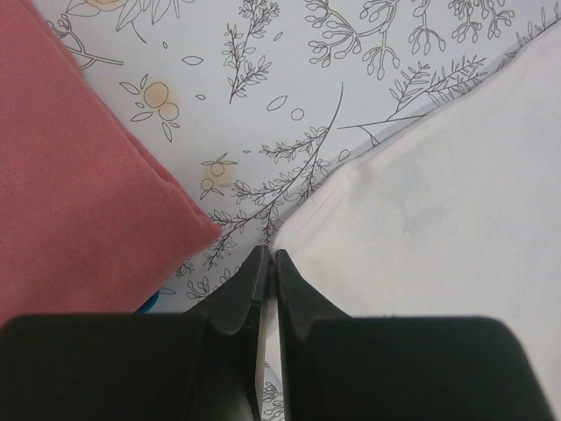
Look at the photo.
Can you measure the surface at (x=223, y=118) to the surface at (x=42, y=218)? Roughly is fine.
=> about 9 cm
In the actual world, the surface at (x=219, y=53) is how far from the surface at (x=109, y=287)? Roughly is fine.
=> about 12 cm
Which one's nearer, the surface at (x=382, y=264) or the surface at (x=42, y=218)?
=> the surface at (x=42, y=218)
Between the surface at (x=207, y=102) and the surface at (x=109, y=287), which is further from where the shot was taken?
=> the surface at (x=207, y=102)
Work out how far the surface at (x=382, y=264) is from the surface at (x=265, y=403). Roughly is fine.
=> about 10 cm
